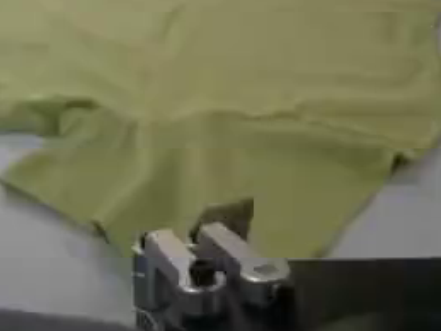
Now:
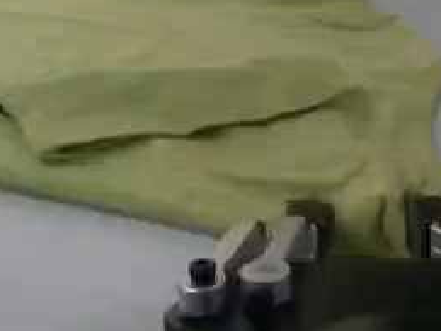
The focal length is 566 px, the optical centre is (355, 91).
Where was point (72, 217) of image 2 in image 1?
[246, 85]
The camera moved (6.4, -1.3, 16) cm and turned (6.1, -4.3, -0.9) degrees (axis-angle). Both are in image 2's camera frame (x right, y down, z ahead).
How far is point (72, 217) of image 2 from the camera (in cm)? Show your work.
Same point in image 1: (246, 85)
Lens distortion: small
Corrected for the turn = (246, 85) rotated by (-6.1, 4.3, 0.9) degrees = (289, 144)
Disparity in x = 289 − 72 = 217 px
Pixels from centre = 289 − 355 = -66 px
Depth = (focal length × move right − pixels from centre × move ahead) / disparity = (566 × 6.4 − (-66) × 16) / 217 = (3622.4 − (-1056)) / 217 = 4678.4 / 217 = 21.6 cm
